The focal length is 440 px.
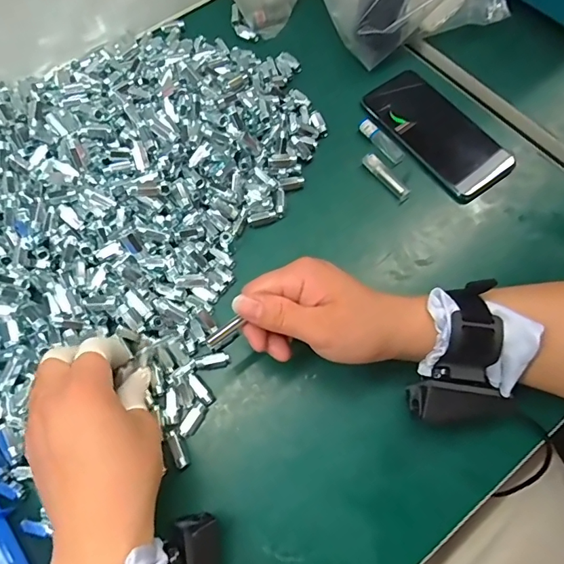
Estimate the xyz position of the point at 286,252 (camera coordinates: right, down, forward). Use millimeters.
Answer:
(4, -27, 403)

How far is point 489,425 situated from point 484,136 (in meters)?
0.278

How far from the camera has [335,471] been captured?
338 mm

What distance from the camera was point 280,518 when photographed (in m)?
0.328

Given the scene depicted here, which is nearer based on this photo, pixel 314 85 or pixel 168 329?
pixel 168 329

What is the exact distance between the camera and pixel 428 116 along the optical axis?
0.461m

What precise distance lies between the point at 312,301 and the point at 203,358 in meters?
0.113

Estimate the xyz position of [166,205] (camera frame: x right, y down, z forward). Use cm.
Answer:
(-10.4, -7.0, 39.3)

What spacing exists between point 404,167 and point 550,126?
6.18 inches

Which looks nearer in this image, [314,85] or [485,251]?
[485,251]

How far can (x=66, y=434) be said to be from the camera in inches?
10.25

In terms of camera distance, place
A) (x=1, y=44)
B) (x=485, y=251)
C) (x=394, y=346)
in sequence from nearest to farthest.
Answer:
(x=394, y=346)
(x=485, y=251)
(x=1, y=44)

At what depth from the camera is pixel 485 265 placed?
1.314 feet

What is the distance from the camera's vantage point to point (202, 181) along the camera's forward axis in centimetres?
39.6

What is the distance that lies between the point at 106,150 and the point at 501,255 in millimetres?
366

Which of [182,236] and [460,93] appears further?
[460,93]

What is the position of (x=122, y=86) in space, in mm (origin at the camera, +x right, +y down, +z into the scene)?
(-151, -185, 409)

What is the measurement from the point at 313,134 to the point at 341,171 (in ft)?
0.160

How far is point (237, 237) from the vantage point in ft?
1.345

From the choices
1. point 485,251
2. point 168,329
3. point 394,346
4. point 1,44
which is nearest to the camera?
point 394,346

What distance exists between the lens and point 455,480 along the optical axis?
331 mm

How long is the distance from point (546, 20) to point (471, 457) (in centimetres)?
47.1

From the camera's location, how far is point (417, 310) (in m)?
0.311
